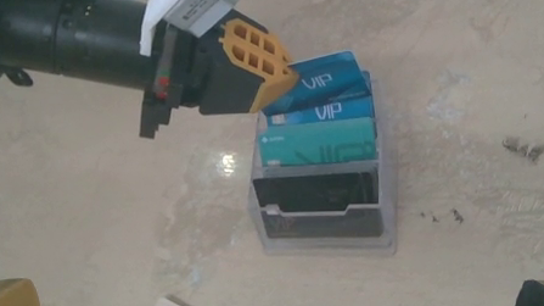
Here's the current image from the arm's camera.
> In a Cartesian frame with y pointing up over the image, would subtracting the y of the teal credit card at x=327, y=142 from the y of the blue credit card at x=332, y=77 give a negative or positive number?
Positive.
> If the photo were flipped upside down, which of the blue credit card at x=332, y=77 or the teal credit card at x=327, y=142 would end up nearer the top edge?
The teal credit card.
